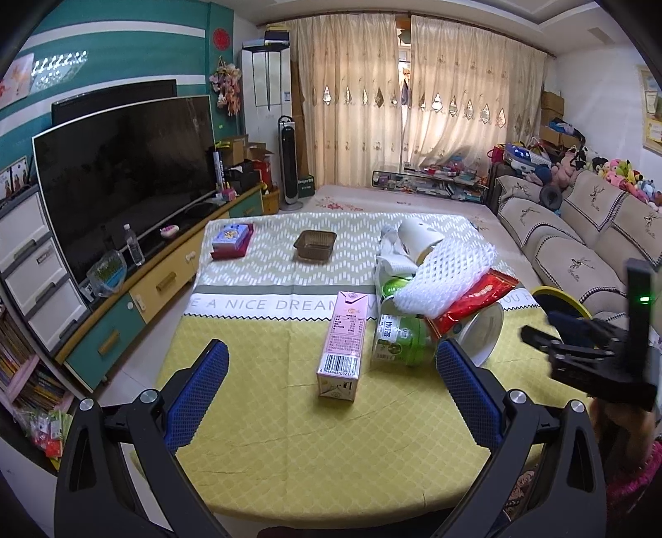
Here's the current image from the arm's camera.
Input: Depth check: is pixel (399, 93) in front of the white paper bowl at (484, 333) from the camera's point of view?
(a) Yes (b) No
Output: (b) No
Input: how far is the white paper bowl at (484, 333) from the yellow-clothed table at (290, 435) in real life
(a) 9.9 inches (b) 4.6 inches
Output: (a) 9.9 inches
Input: Is the red wrapper at (472, 300) more distant from the camera than 6.5 inches?
(a) No (b) Yes
Output: (b) Yes
Input: depth of the green can at (395, 342)
(a) 10.1 inches (b) 2.4 inches (c) 1.2 inches (d) 4.9 inches
Output: (a) 10.1 inches
Input: How much farther off is the brown tray at (315, 245) than the pink carton at (342, 346)?
(a) 14.8 inches (b) 8.4 inches (c) 26.0 inches (d) 4.8 inches
Output: (b) 8.4 inches
Input: What's the as-the-crow-flies distance from the TV at (124, 174) to the white cup at (418, 240)?
(a) 31.0 inches (b) 257.9 inches (c) 62.8 inches (d) 127.3 inches
Output: (c) 62.8 inches
Input: How far from the camera would you say the yellow-clothed table at (290, 435) is?
(a) 8.4 inches (b) 4.2 inches
Output: (a) 8.4 inches
